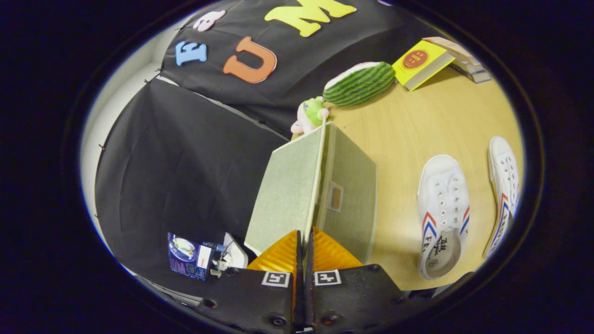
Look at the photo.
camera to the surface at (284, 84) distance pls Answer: 72.7 centimeters, roughly.
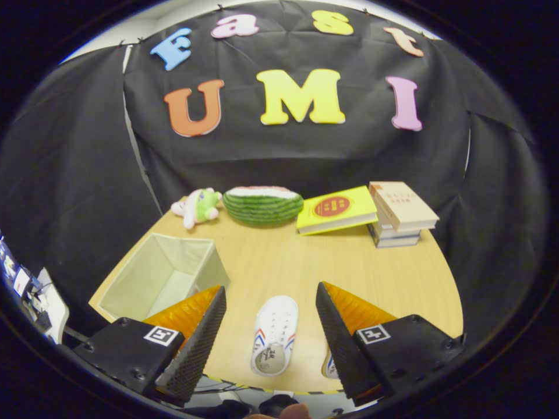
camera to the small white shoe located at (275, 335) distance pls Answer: 29.2 centimeters, roughly.
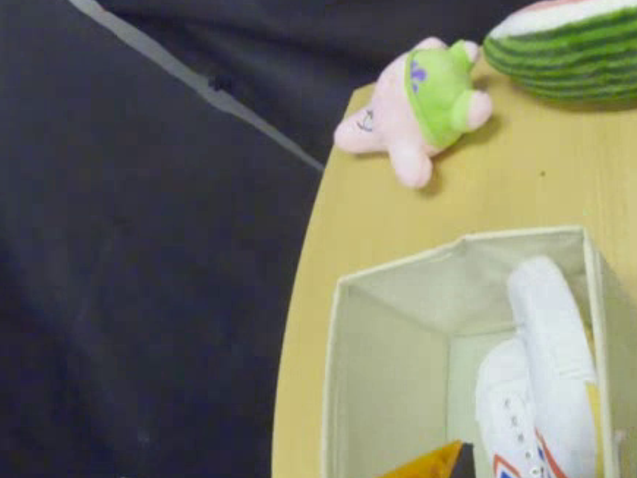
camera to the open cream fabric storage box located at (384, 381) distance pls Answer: 36.0 centimeters, roughly.
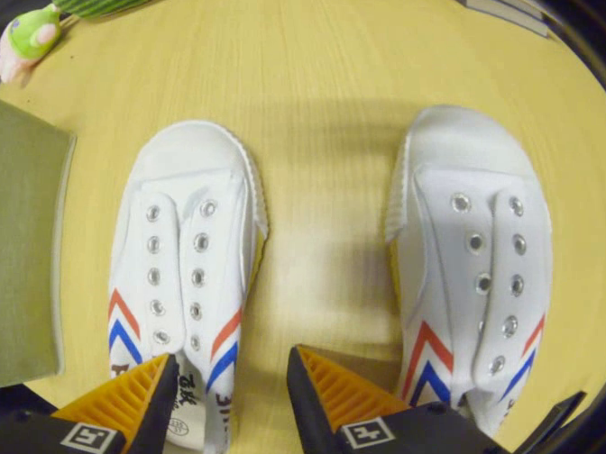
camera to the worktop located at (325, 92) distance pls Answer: 19.8 centimeters, roughly.
